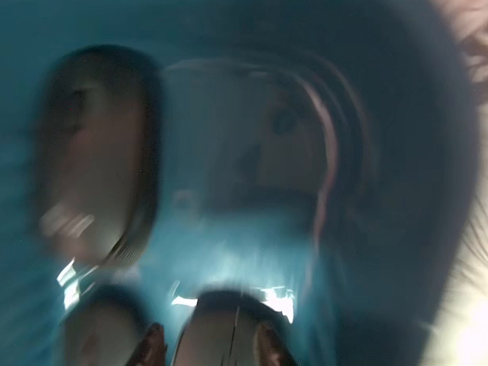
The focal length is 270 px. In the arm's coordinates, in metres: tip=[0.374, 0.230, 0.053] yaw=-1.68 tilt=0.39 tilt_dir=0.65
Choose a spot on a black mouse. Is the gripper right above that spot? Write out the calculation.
Black mouse: pixel (98, 129)
Spot straight below the gripper: (232, 281)
Error right in the picture ≈ -0.054 m
Error up in the picture ≈ 0.069 m
Picture right, in the arm's axes = (cos(yaw), sin(yaw)) = (cos(-1.68), sin(-1.68)) = (-0.109, -0.994)
Picture up, in the arm's axes = (-sin(yaw), cos(yaw)) = (0.994, -0.109)
Move = error right × picture right + error up × picture up = -0.054 × (-0.109, -0.994) + 0.069 × (0.994, -0.109) = (0.074, 0.046) m
Goal = tip + move = (0.374, 0.230) + (0.074, 0.046) = (0.448, 0.276) m
Distance to move = √(0.074² + 0.046²) = 0.087 m
Lined up (within 0.02 m)? 0.087 ≥ 0.02, so no
